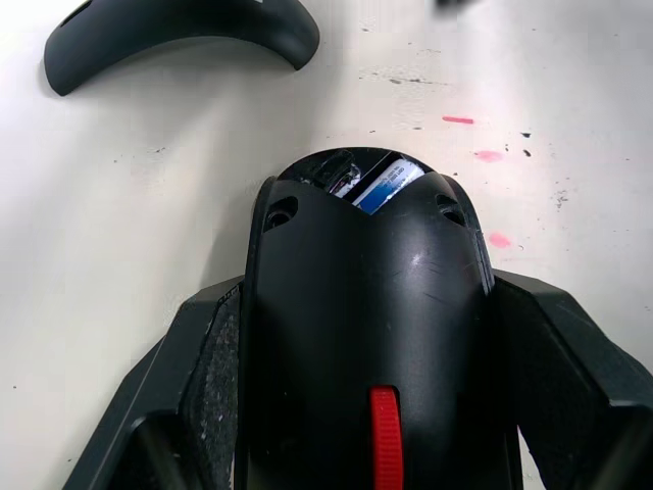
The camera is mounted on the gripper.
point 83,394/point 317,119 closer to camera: Point 83,394.
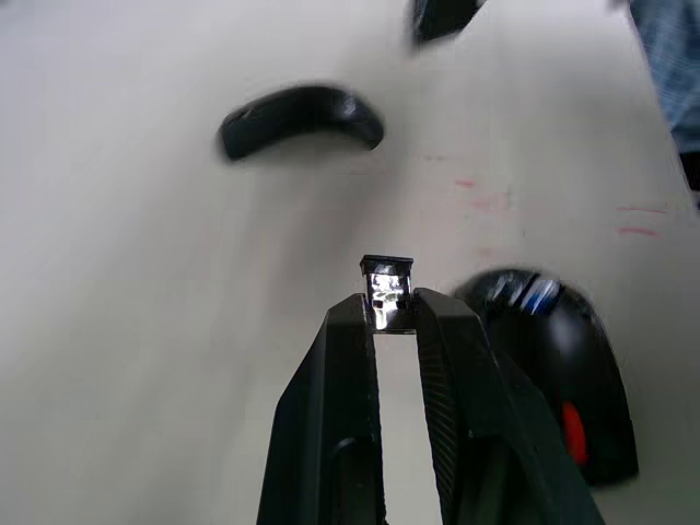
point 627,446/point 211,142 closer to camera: Point 627,446.
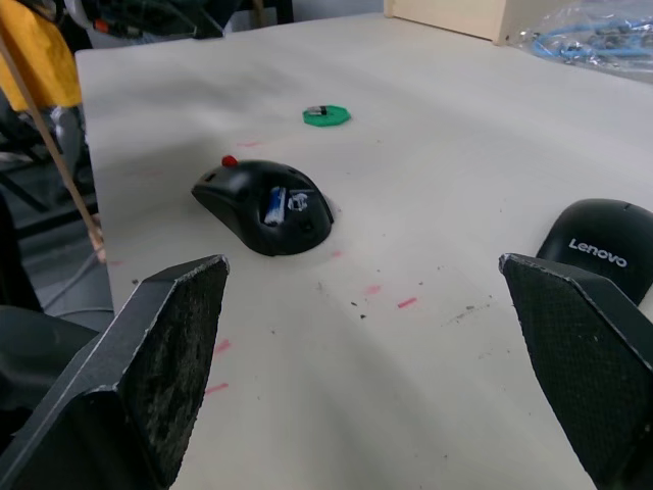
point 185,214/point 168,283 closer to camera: Point 168,283.
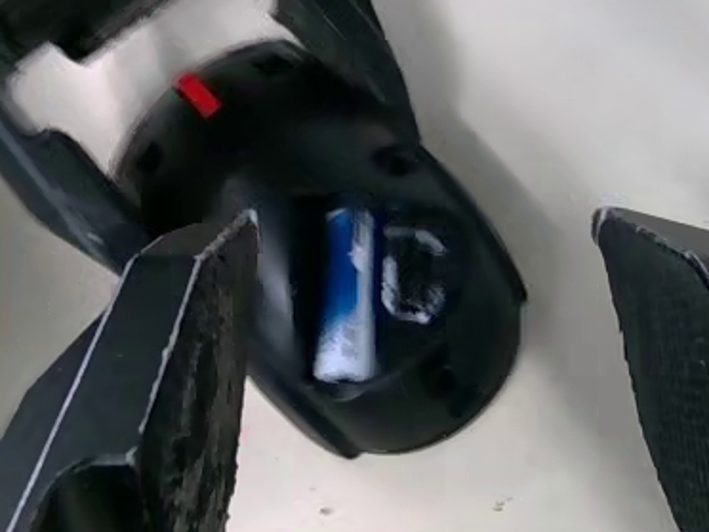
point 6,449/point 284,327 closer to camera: Point 6,449.
